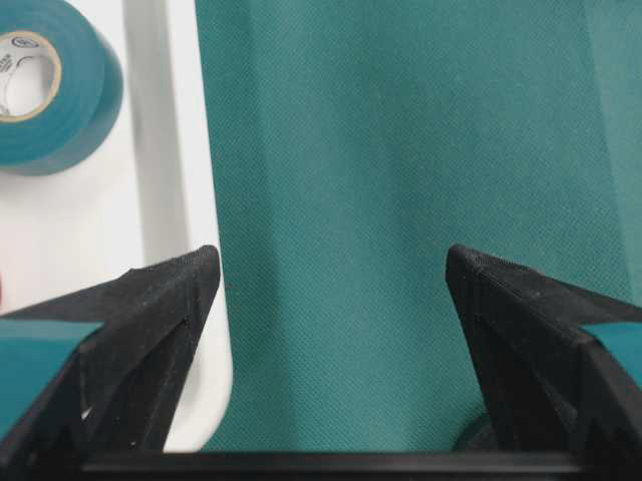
the camera and the point at column 431, row 39 more than 10 centimeters apart?
yes

What's the depth of the point at column 582, row 159 in this frame?
Its depth is about 24 centimeters.

Give me the range from the camera to the point at column 369, row 210.
Roughly 25 centimeters from the viewpoint.

Depth estimate for the point at column 189, row 354, please.
Depth: 15 centimeters.

So how far away from us is the point at column 249, row 57 in this picture?
I'd estimate 26 centimeters.

